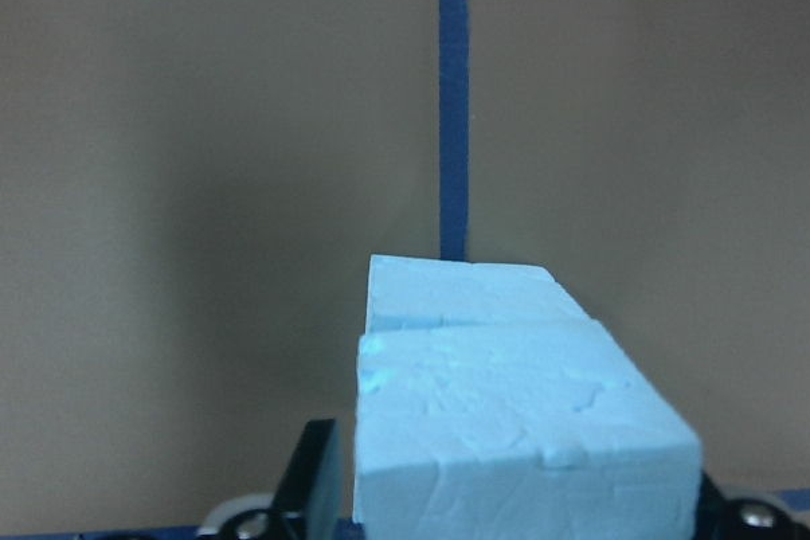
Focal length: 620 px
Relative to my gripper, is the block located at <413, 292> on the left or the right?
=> left
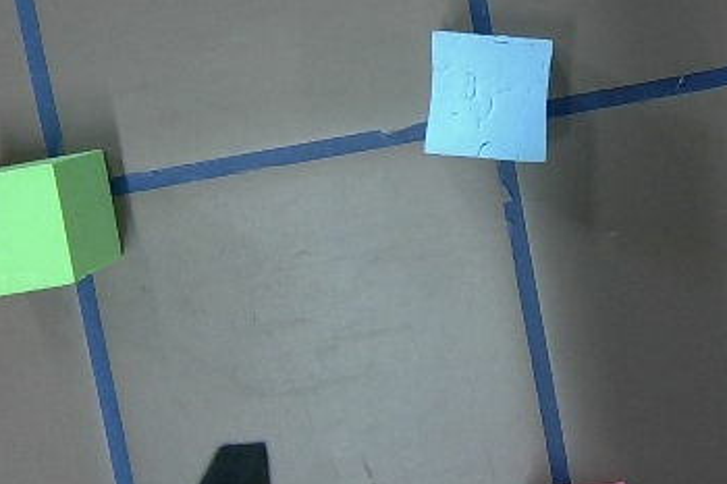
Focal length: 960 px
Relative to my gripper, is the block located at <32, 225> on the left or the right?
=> left
